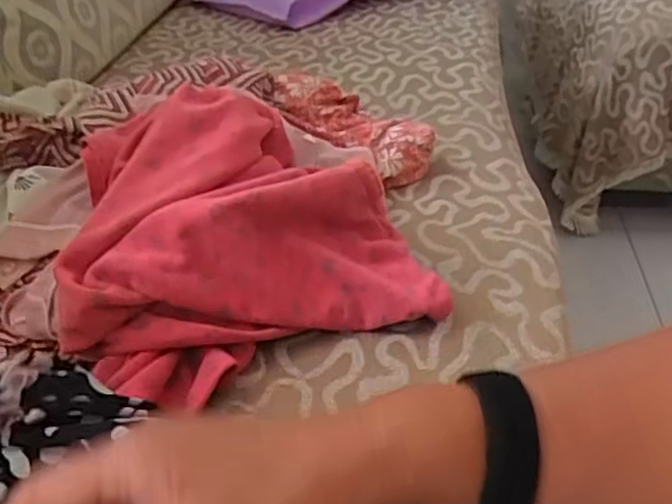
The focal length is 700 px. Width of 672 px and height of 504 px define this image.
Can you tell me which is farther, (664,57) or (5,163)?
(664,57)

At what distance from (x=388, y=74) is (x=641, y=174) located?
544 mm

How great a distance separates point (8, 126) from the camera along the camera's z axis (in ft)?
2.070

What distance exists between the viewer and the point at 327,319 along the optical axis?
1.572ft

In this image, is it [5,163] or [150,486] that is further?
[5,163]

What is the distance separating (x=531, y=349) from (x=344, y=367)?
131 millimetres

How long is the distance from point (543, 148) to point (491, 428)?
1.016 m

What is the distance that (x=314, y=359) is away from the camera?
18.44 inches

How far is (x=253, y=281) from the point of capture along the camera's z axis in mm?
462

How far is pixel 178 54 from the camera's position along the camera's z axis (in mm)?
969

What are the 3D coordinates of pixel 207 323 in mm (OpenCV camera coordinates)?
(-82, 45, 448)

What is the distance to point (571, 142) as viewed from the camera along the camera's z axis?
1149mm

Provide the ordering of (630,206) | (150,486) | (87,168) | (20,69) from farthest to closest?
1. (630,206)
2. (20,69)
3. (87,168)
4. (150,486)

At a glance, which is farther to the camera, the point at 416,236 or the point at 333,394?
the point at 416,236

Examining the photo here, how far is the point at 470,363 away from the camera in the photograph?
46.5 cm

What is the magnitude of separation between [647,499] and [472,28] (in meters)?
0.777

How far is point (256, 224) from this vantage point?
461 millimetres

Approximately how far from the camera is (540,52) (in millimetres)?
1359

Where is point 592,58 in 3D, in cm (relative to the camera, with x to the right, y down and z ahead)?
(40.0, -30.2, 110.0)

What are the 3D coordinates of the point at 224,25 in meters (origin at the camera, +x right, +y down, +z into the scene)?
(-0.156, -0.317, 0.982)

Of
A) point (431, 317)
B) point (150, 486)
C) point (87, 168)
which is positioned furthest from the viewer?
point (87, 168)

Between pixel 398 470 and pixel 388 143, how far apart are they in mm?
447

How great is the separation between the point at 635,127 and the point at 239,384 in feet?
2.872
